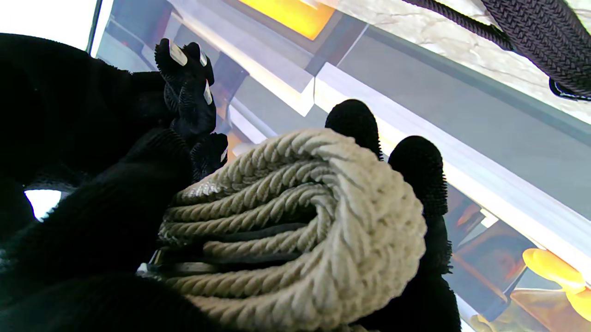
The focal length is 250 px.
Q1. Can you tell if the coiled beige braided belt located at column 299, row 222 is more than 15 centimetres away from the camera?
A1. no

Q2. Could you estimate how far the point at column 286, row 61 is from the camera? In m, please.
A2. around 0.489 metres

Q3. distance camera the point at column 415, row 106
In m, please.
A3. around 0.367 metres

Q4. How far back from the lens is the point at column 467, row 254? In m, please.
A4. around 0.312 metres

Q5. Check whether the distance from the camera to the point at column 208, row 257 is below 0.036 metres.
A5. no

